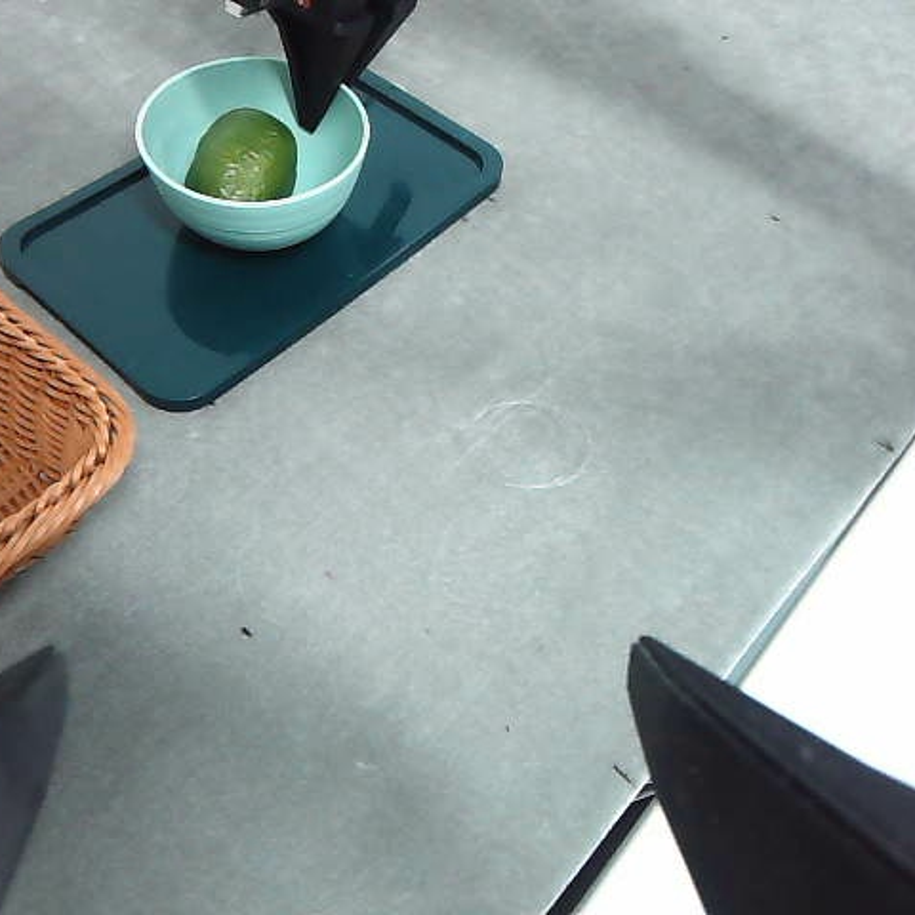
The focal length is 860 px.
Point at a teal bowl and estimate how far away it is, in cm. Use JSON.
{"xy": [334, 159], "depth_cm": 47.7}
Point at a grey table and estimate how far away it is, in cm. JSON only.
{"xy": [528, 345], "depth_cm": 45.1}
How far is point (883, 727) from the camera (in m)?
0.347
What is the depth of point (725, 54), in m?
0.600
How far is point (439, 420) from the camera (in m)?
0.424
